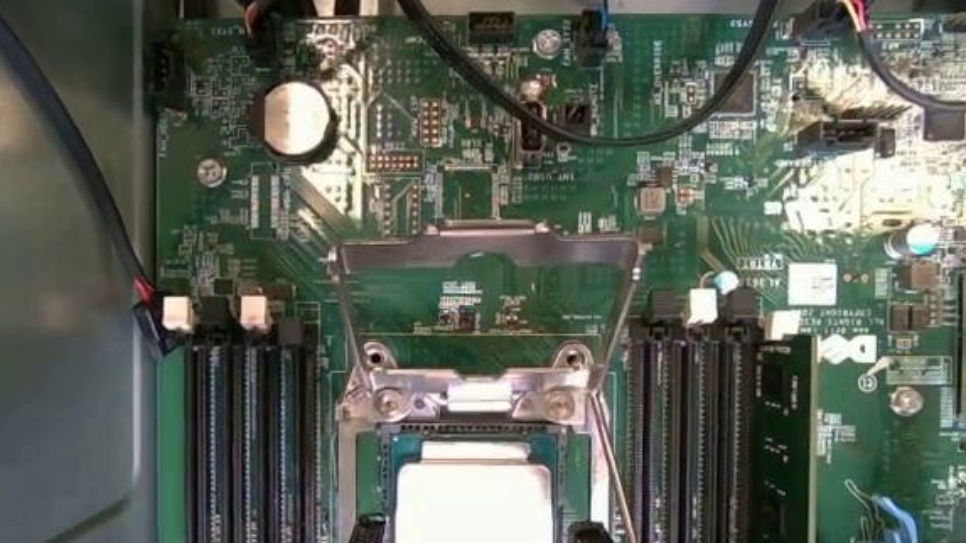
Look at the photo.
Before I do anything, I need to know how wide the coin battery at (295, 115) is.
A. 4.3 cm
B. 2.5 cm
B
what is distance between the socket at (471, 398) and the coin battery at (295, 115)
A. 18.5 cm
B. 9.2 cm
B
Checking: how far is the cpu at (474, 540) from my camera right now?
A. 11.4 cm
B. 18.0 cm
B
